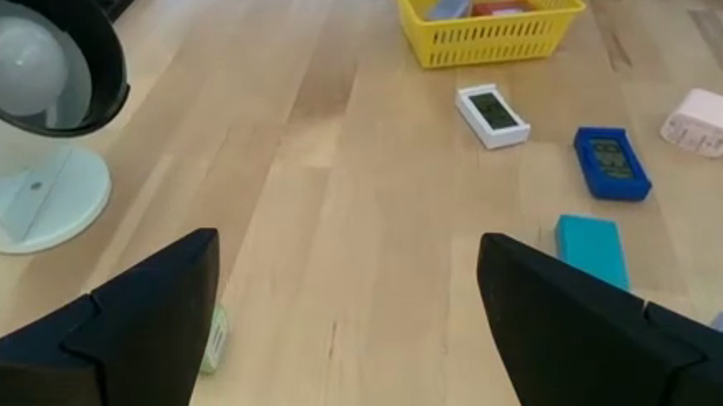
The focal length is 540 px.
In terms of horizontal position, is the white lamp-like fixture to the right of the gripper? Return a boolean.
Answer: false
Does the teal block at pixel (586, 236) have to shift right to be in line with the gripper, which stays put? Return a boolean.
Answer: false
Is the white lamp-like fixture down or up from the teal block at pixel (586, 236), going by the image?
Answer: up
